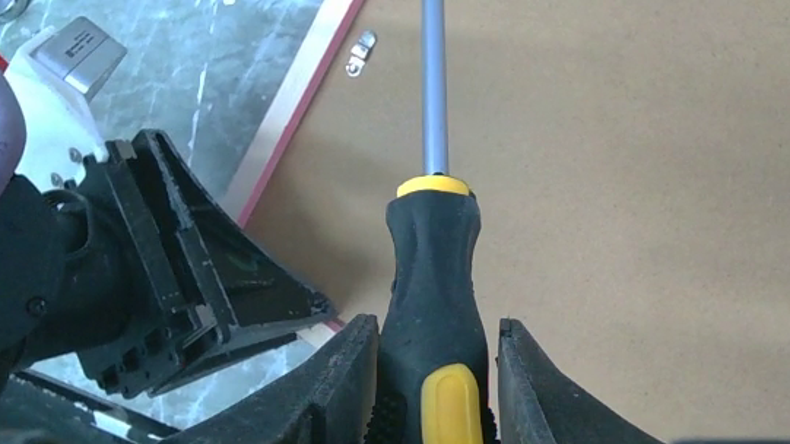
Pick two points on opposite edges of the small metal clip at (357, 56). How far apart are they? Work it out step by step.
Real size ≈ 2.6 cm
Edge pixels: (348, 75), (372, 30)
Size in the image = √((372 - 348)² + (75 - 30)²) = 51 px
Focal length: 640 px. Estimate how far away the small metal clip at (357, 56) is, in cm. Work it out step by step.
Depth = focal length × real size / size in the image = 640 × 2.6 / 51 = 32.6 cm
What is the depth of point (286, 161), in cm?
34.5
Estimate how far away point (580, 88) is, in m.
0.29
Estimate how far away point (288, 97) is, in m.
0.34
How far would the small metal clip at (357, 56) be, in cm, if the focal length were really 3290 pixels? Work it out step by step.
Depth = focal length × real size / size in the image = 3290 × 2.6 / 51 = 167.7 cm
